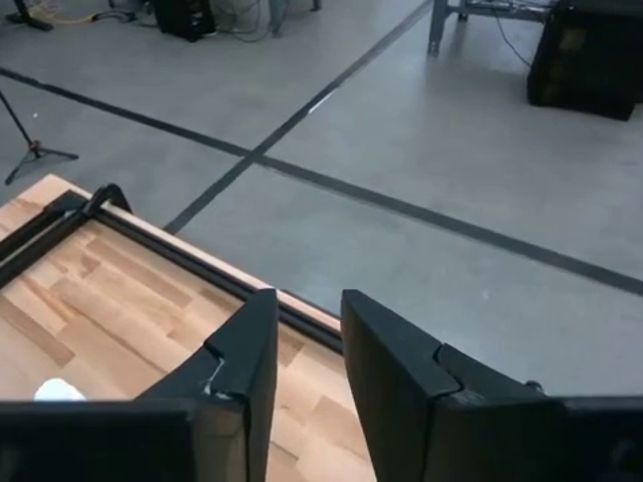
Please determine how far apart the surface at 429,208 and the surface at 307,450 are. I need it in m. Reply in plain English.

I'd say 1.66 metres.

distance from camera to the surface at 177,78? I need it in m. Reply in plain English.

It's roughly 2.99 metres from the lens.

Compute the depth of the surface at 201,178 in camera coordinates. I need it in m. Reply in plain English.

Depth: 2.21 metres.

Verify: the surface at 224,177 has smaller depth from the camera than the surface at 307,450. Answer yes or no.

no

please estimate depth for the surface at 160,256
I need it in m. Reply in plain English.

Close to 0.66 metres.

Check whether the distance from the camera to the surface at 429,208 is below 1 metre. Answer yes or no.

no

